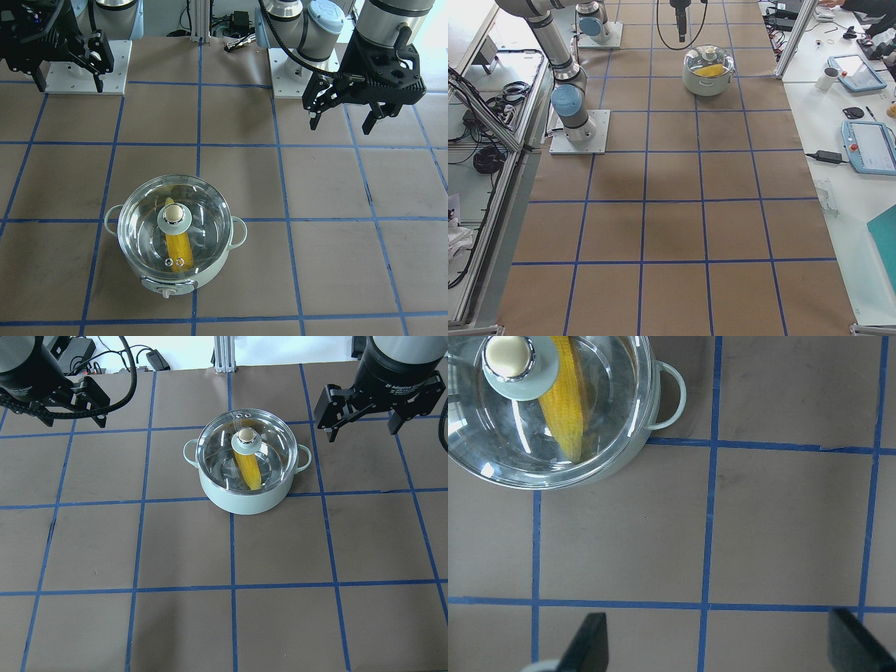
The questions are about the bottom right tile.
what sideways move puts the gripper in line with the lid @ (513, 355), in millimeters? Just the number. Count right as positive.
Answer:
-157
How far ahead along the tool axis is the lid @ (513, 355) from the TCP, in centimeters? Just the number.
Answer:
15.4
